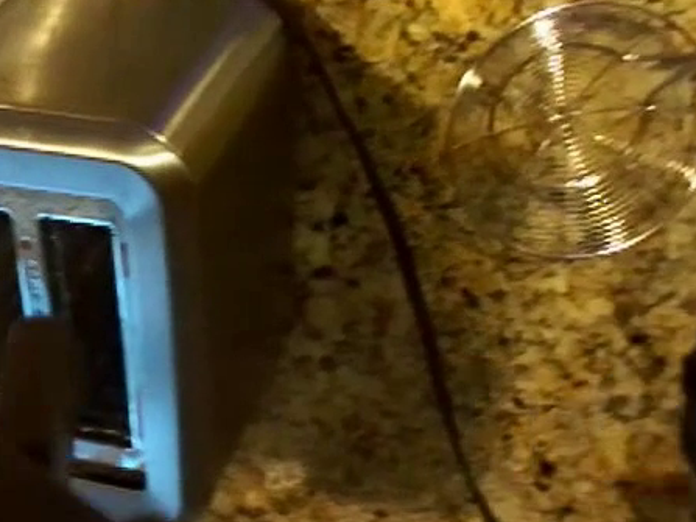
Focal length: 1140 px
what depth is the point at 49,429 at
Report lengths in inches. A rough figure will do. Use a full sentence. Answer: Seen from the camera, the point at 49,429 lies at a depth of 5 inches.
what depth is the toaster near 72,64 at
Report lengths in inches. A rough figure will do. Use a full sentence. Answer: Seen from the camera, the toaster near 72,64 lies at a depth of 23 inches.
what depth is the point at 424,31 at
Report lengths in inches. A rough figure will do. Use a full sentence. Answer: Seen from the camera, the point at 424,31 lies at a depth of 26 inches.
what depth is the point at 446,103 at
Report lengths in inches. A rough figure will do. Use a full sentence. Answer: Seen from the camera, the point at 446,103 lies at a depth of 27 inches.
